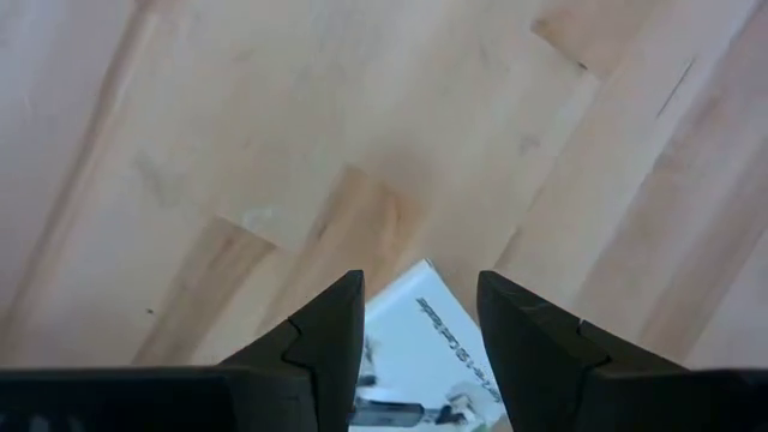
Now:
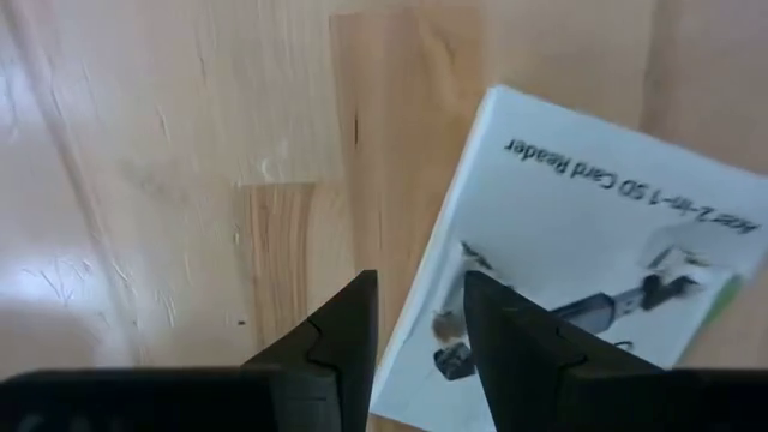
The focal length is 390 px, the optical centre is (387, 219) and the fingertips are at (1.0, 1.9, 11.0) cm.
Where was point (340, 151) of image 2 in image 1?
[304, 237]
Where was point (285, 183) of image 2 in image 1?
[255, 234]
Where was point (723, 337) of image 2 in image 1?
out of view
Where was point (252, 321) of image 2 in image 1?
[160, 314]
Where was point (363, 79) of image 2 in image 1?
[343, 206]
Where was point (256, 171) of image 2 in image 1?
[239, 216]
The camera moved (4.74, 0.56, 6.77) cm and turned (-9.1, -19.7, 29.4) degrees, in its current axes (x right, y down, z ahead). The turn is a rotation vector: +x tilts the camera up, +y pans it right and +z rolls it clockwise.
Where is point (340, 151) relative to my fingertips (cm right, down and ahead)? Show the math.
Match in image 1: (304, 237)
Lens distortion: small
Without the rotation = (304, 237) rotated by (9.1, 19.7, -29.4) degrees = (438, 181)
Shift in x = 438 - 340 = 98 px
Pixels from centre = 438 - 387 = 51 px
Depth = (focal length × move right - pixels from centre × move ahead) / shift = (390 × 4.74 - 51 × 6.77) / 98 = (1848.6 - 345.27) / 98 = 1503.33 / 98 = 15.3 cm
Right of the camera = (x - centre x) × depth / focal length = (340 - 387) × 15.3 / 390 = -1.8 cm
Down from the camera = (y - centre y) × depth / focal length = (151 - 219) × 15.3 / 390 = -2.7 cm
Offset = (right, down, depth) - fingertips = (-1.8, -2.7, 15.3) - (1.0, 1.9, 11.0) = (-2.8, -4.6, 4.3) cm
Is that point where the fingertips would close? no
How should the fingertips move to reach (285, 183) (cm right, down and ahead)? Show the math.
Match in image 1: (255, 234)
Lens distortion: small
Without the rotation = (255, 234) rotated by (9.1, 19.7, -29.4) degrees = (396, 202)
Shift in x = 396 - 285 = 111 px
Pixels from centre = 396 - 387 = 9 px
Depth = (focal length × move right - pixels from centre × move ahead) / shift = (390 × 4.74 - 9 × 6.77) / 111 = (1848.6 - 60.93) / 111 = 1787.67 / 111 = 16.1 cm
Right of the camera = (x - centre x) × depth / focal length = (285 - 387) × 16.1 / 390 = -4.2 cm
Down from the camera = (y - centre y) × depth / focal length = (183 - 219) × 16.1 / 390 = -1.5 cm
Offset = (right, down, depth) - fingertips = (-4.2, -1.5, 16.1) - (1.0, 1.9, 11.0) = (-5.2, -3.4, 5.1) cm
Is that point where the fingertips would close? no
